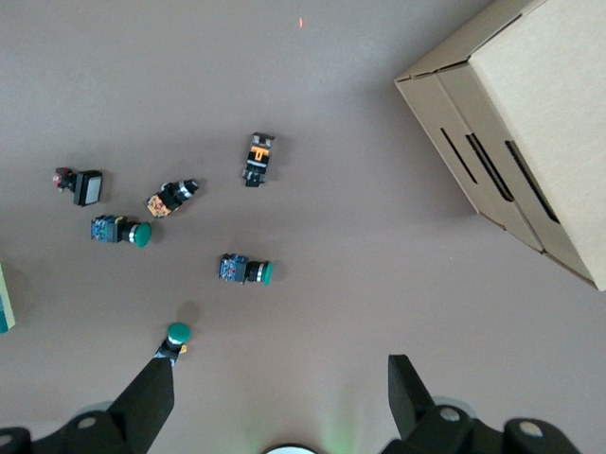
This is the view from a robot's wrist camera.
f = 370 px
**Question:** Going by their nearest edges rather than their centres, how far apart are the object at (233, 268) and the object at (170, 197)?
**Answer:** About 3.9 in

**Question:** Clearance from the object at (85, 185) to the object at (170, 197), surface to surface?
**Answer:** About 2.9 in

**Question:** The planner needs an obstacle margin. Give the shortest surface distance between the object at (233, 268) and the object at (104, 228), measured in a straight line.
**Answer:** About 4.4 in

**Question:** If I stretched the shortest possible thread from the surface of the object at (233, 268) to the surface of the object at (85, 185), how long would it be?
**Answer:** About 8.0 in

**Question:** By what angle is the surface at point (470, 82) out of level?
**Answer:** About 90 degrees

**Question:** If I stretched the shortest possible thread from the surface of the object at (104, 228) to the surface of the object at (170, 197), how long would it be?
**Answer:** About 0.9 in

